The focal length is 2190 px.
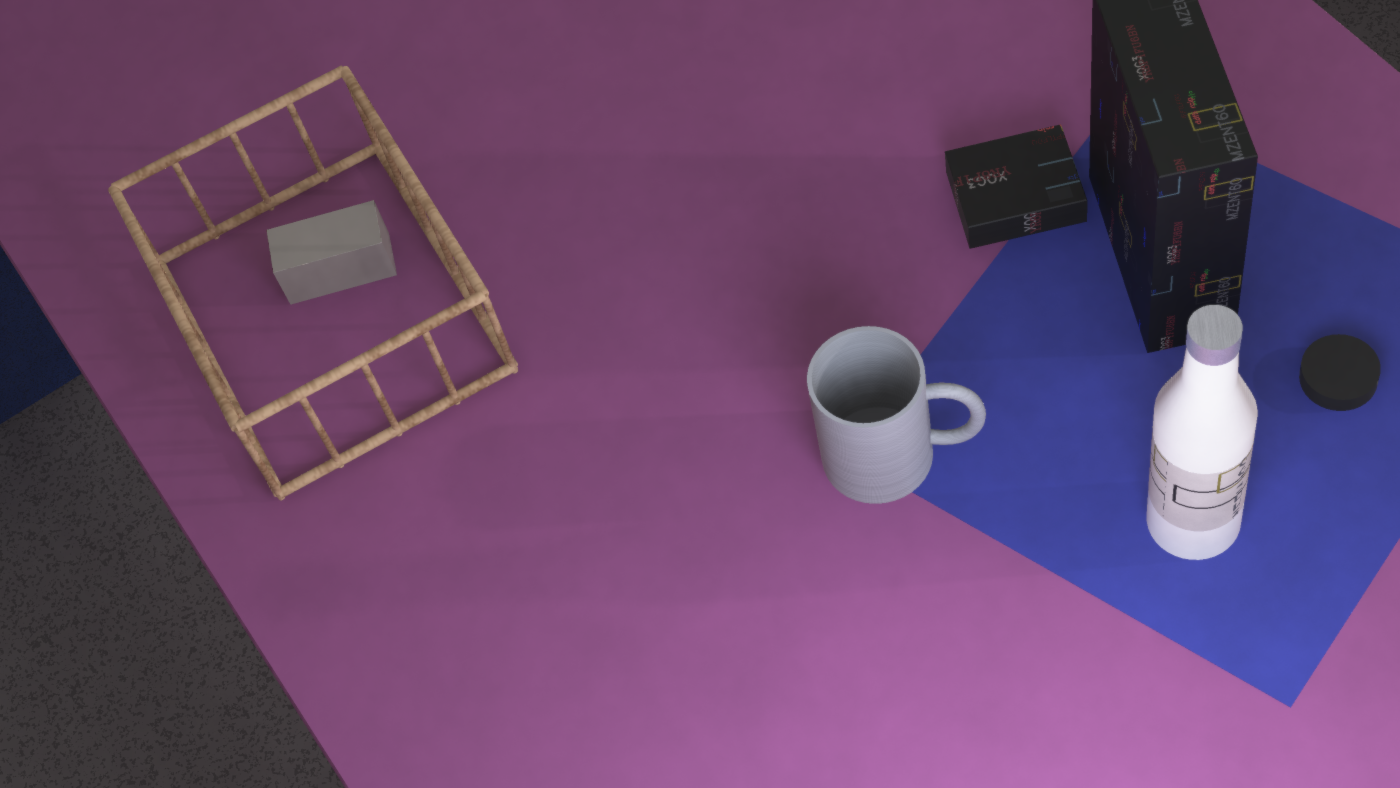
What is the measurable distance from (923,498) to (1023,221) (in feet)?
0.722

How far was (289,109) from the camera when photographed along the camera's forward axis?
158.9cm

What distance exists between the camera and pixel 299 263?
1.575 meters

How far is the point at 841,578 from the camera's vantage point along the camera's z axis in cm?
143.4

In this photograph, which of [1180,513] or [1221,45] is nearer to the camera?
[1180,513]

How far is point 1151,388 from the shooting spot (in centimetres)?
147.3

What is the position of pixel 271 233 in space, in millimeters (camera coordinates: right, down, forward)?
(-312, -117, 1593)

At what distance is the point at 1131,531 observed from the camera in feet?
4.662

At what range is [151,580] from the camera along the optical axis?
7.841 feet

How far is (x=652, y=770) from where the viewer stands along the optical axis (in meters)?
1.383

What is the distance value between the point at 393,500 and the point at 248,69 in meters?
0.424

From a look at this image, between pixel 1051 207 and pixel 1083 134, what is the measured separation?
0.091 metres

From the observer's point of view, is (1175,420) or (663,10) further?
(663,10)

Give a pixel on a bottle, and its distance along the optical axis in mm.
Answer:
(1202,442), 1282 mm

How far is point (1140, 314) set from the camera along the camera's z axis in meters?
1.480

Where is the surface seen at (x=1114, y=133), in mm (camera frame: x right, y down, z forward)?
(271, -170, 1430)

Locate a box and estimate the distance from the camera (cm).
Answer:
(1016, 186), 153.9 cm

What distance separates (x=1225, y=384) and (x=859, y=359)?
10.67 inches
